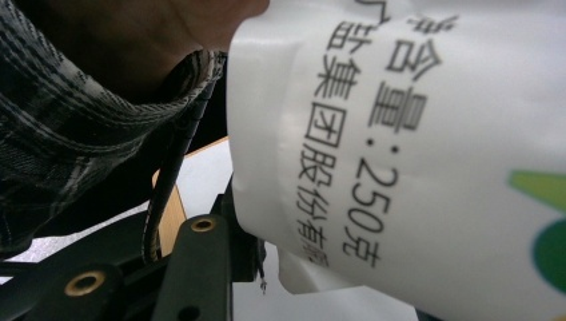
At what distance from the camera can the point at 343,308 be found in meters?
0.18

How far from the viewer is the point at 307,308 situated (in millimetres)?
185

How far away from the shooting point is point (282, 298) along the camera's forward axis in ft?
0.64

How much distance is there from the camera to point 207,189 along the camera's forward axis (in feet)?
1.03

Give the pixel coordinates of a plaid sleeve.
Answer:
(80,114)
